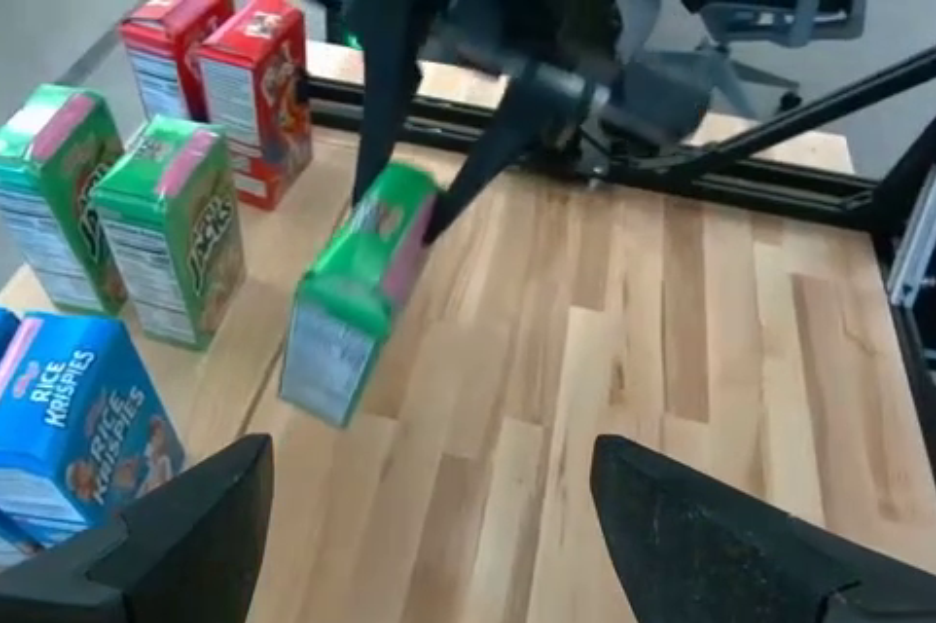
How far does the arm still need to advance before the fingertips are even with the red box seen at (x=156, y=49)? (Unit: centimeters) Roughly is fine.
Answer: ~35 centimeters
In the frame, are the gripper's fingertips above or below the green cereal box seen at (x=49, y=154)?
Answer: below
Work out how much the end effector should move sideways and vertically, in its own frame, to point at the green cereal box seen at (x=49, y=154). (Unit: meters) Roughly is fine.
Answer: 0.19 meters to the left / 0.04 meters up
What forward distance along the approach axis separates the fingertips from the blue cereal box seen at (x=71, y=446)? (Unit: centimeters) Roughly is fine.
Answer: ~11 centimeters
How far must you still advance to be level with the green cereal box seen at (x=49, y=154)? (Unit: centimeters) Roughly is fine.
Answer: ~25 centimeters
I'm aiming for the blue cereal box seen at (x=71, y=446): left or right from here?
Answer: left
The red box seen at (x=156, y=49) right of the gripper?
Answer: nope
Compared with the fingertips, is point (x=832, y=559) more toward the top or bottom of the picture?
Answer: bottom
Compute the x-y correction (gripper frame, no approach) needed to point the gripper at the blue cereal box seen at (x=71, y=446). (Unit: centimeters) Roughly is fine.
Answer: 13 centimeters to the left / 6 centimeters down
